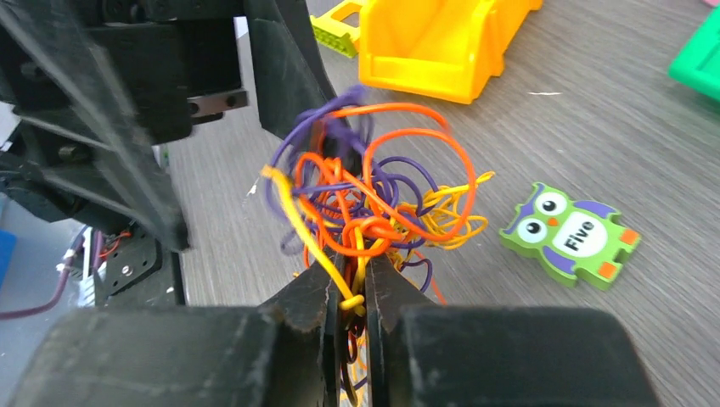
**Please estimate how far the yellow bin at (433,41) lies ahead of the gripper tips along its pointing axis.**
30.2 centimeters

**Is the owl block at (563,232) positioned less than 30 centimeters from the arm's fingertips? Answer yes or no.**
Yes

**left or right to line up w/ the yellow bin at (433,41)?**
Right

